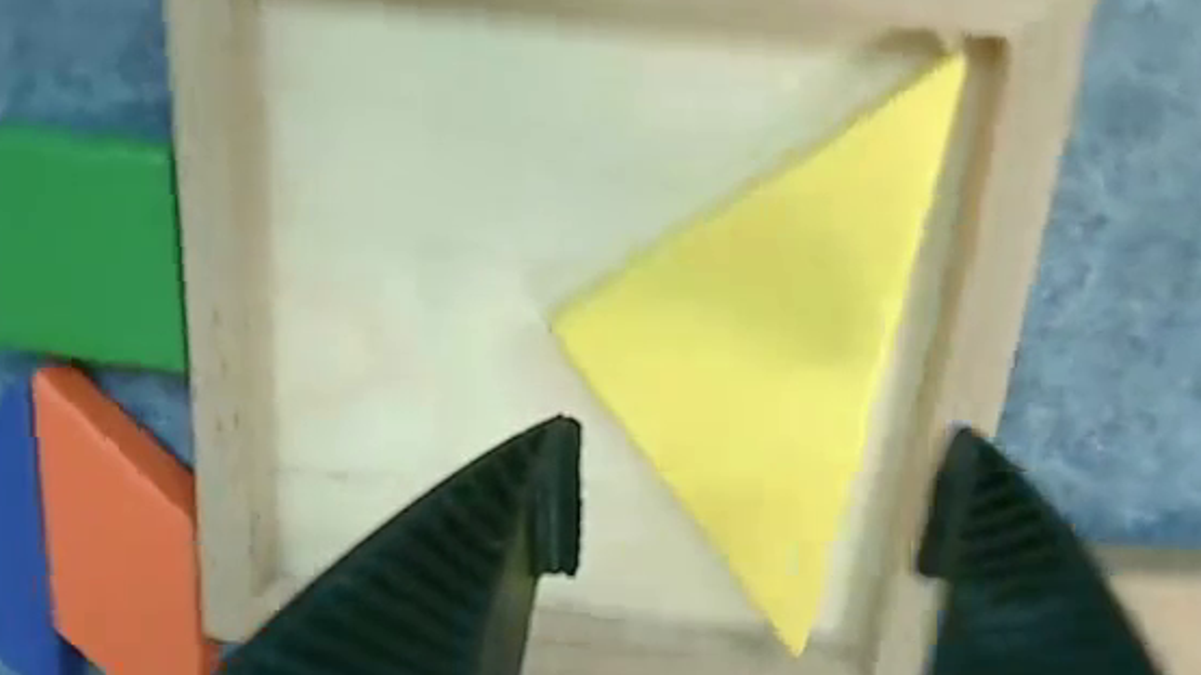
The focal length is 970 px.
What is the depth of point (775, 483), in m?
0.148
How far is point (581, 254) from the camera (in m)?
0.145
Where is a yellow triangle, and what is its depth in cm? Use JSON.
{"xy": [801, 329], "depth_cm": 14.0}
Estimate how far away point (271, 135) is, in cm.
14.3
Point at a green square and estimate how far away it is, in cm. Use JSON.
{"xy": [61, 247], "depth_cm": 14.3}
